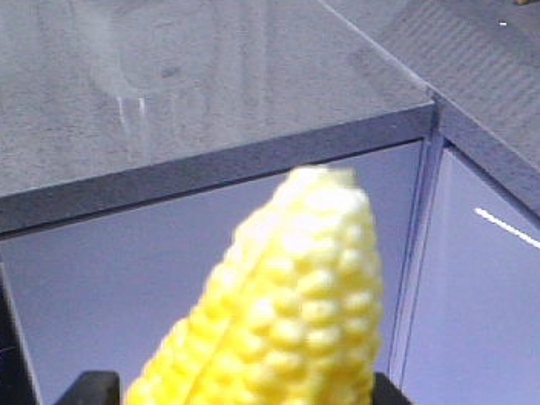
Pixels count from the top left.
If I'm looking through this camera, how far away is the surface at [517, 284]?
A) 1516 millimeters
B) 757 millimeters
B

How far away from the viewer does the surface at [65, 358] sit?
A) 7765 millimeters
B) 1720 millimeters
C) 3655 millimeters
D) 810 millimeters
D

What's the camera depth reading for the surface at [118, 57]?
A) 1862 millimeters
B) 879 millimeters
B

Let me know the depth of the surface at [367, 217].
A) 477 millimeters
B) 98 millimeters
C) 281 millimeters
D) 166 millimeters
B

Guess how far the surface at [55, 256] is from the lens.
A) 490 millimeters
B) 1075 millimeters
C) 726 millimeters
C

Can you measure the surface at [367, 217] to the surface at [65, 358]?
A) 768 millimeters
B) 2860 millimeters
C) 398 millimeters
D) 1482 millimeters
A

